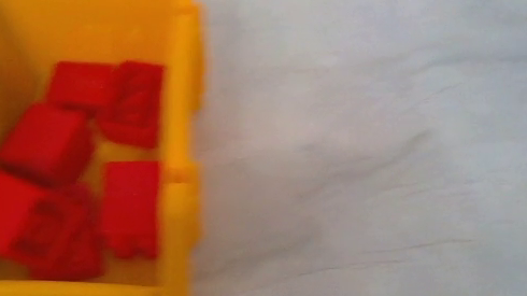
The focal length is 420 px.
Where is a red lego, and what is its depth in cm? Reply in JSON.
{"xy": [48, 148], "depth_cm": 22.0}
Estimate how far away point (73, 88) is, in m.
0.255
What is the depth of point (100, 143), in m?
0.257
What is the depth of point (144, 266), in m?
0.224
